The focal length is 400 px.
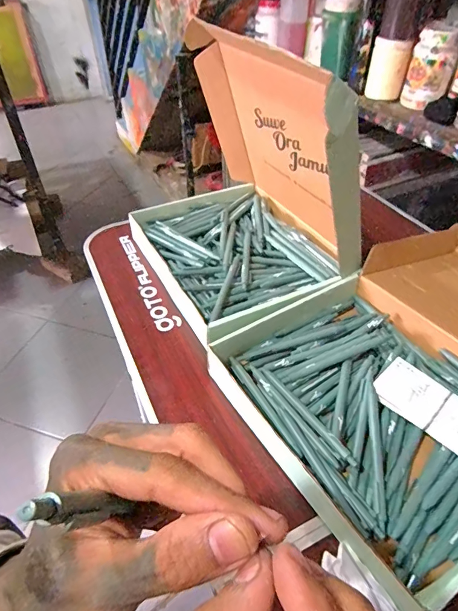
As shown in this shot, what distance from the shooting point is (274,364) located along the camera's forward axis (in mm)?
478

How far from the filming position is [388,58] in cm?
95.2

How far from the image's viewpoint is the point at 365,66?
997 millimetres

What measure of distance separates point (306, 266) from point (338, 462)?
0.298 meters

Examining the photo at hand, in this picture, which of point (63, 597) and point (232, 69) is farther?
point (232, 69)

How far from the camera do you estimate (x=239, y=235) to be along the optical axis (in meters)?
0.647

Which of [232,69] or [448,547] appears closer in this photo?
[448,547]

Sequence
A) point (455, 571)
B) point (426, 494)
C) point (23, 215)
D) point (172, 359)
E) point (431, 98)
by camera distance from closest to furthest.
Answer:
point (455, 571), point (426, 494), point (172, 359), point (431, 98), point (23, 215)

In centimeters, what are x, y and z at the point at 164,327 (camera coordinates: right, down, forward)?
(-9.1, 3.1, 55.3)

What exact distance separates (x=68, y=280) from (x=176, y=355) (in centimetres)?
124.2

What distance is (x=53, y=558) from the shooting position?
16.0cm

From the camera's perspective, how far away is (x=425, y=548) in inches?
13.52

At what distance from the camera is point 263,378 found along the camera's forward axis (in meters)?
0.464

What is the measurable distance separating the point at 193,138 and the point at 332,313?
1.473 meters

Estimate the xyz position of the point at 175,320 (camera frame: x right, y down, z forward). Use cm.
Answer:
(-7.6, 2.2, 56.1)

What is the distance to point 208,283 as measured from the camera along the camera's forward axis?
567 millimetres

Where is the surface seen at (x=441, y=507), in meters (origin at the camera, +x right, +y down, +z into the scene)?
(0.194, 0.185, 0.361)

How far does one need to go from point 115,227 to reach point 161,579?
2.122 feet

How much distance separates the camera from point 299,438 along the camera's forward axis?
0.409m

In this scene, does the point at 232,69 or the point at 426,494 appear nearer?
the point at 426,494

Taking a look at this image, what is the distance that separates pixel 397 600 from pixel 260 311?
31.0 cm

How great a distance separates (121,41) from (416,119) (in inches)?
71.59

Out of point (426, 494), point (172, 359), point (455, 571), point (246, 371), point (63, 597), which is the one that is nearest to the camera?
point (63, 597)
